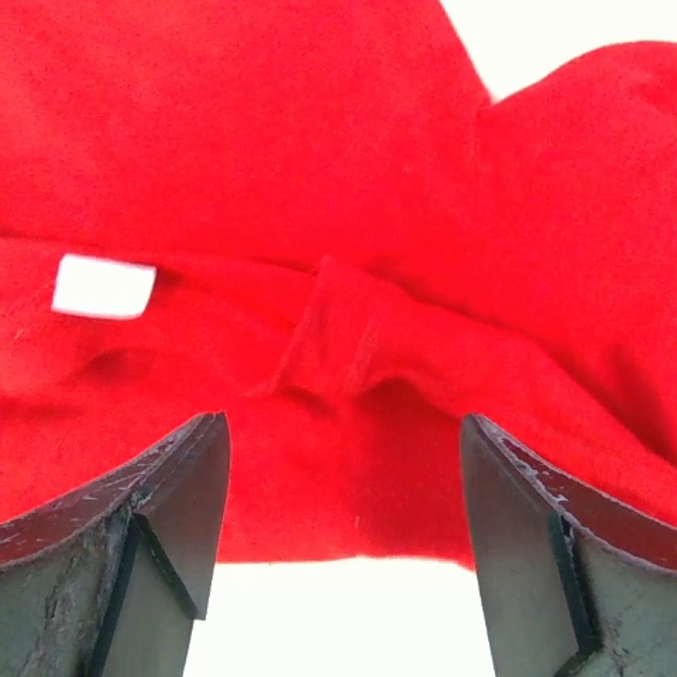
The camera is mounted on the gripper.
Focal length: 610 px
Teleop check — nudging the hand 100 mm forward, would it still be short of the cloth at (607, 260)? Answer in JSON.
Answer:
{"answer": false}
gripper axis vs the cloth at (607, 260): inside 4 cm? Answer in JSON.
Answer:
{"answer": false}
